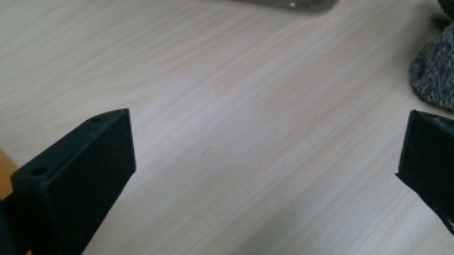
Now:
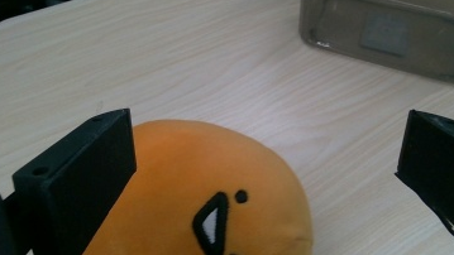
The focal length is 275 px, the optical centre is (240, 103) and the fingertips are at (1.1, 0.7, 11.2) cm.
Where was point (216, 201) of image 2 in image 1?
out of view
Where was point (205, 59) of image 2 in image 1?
[0, 18]
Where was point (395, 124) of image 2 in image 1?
[234, 69]
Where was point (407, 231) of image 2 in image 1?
[231, 200]
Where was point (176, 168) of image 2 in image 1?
out of view
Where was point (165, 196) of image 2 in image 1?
out of view
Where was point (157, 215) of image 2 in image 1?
out of view
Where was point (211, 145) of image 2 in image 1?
out of view
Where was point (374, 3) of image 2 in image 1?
out of view
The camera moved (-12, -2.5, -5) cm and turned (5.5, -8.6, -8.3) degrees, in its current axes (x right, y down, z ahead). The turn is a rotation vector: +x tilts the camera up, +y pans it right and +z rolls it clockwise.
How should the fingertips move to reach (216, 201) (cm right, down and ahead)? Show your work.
Match in image 1: out of view, so can't triangulate
Depth ≈ 12.4 cm
Right of the camera = (x − centre x) × depth ÷ focal length = (216 − 240) × 12.4 ÷ 275 = -1.1 cm
Down from the camera = (y − centre y) × depth ÷ focal length = (201 − 103) × 12.4 ÷ 275 = 4.4 cm
Offset = (right, down, depth) − fingertips = (-1.1, 4.4, 12.4) − (1.1, 0.7, 11.2) = (-2.2, 3.7, 1.2) cm
Between the fingers? no
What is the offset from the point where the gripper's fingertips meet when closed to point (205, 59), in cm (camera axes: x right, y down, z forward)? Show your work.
Match in image 1: (0, 18)
Lens distortion: small
Without the rotation = (0, 18) rotated by (-5.5, 8.6, 8.3) degrees = (80, 27)
Disparity in x = 80 − 205 = -125 px
Pixels from centre = 80 − 240 = -160 px
Depth = (focal length × move right − pixels from centre × move ahead) ÷ disparity = (275 × (-12) − (-160) × (-5)) ÷ (-125) = (-3300 − 800) ÷ (-125) = -4100 ÷ (-125) = 32.8 cm
Right of the camera = (x − centre x) × depth ÷ focal length = (205 − 240) × 32.8 ÷ 275 = -4.2 cm
Down from the camera = (y − centre y) × depth ÷ focal length = (59 − 103) × 32.8 ÷ 275 = -5.2 cm
Offset = (right, down, depth) − fingertips = (-4.2, -5.2, 32.8) − (1.1, 0.7, 11.2) = (-5.3, -5.9, 21.6) cm
Between the fingers? no
